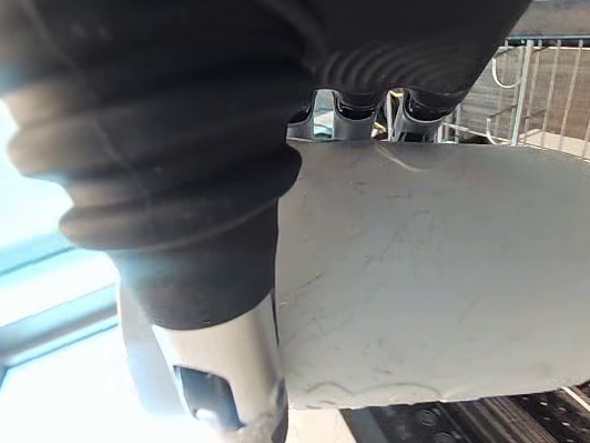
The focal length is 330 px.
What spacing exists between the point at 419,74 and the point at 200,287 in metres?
0.061

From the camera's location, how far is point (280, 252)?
0.082 meters

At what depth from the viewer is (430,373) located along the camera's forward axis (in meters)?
0.088

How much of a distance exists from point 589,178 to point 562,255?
2.8 cm

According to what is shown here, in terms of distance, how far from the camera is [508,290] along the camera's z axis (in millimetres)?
89

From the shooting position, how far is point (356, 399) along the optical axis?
3.46 inches

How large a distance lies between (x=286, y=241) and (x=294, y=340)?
0.082 feet

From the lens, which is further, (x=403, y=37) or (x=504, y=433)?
(x=504, y=433)

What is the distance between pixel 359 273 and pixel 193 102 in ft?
0.183

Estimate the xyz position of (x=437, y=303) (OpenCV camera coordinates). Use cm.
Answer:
(3.6, 2.1, 8.6)

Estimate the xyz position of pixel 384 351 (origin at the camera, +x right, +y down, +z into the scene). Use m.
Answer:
(0.023, 0.033, 0.085)

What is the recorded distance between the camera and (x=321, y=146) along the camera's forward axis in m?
0.095

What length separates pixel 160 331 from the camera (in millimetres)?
62

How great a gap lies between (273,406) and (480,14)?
0.088m

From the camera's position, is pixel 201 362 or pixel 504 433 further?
pixel 504 433

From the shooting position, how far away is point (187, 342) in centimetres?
6.3

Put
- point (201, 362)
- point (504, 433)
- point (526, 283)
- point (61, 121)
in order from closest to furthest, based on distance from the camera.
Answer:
point (61, 121)
point (201, 362)
point (526, 283)
point (504, 433)

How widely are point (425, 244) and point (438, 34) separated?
46 mm

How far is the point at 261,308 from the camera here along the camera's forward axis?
68 mm

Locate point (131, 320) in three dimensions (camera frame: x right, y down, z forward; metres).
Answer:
(-0.042, 0.025, 0.082)

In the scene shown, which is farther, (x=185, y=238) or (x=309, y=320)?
(x=309, y=320)

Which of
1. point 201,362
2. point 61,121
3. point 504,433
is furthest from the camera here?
point 504,433

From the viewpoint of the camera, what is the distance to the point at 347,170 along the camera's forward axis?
91 millimetres
